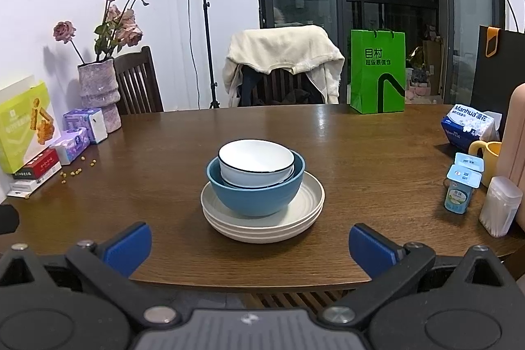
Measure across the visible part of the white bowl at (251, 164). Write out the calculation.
Actual size ≈ 10.6 cm
Edges: (220, 163), (293, 163)
Apparent size = 293 − 220 = 73 px
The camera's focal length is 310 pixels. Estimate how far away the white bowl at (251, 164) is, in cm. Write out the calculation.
Distance from the camera = focal length × actual size / apparent size = 310 × 10.6 / 73 = 45.0 cm
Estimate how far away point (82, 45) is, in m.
0.957
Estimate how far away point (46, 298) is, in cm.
5.1
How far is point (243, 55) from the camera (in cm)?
165.5
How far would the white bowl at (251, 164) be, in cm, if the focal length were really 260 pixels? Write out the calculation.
Distance from the camera = focal length × actual size / apparent size = 260 × 10.6 / 73 = 37.8 cm
